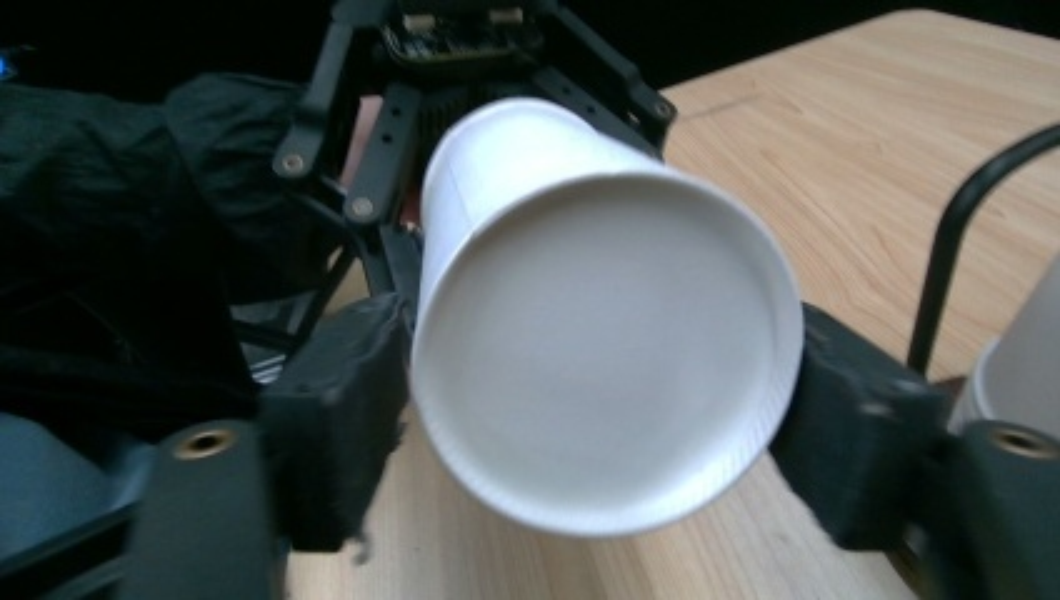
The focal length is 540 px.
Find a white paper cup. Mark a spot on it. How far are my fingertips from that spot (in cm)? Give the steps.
Where the fingertips would meet: at (571, 341), depth ≈ 11.2 cm
White paper cup: at (608, 343), depth ≈ 8.0 cm
Ahead = object depth - fingertip depth = 8.0 - 11.2 = -3.2 cm
Right of the fingertips ≈ 0.3 cm
Down from the fingertips ≈ -0.2 cm
Straight-line distance = √(ahead² + right² + down²) = √((-3.2)² + 0.3² + (-0.2)²) = 3.2 cm
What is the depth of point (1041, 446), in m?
0.064
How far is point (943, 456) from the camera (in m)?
0.067
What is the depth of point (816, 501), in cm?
7.9
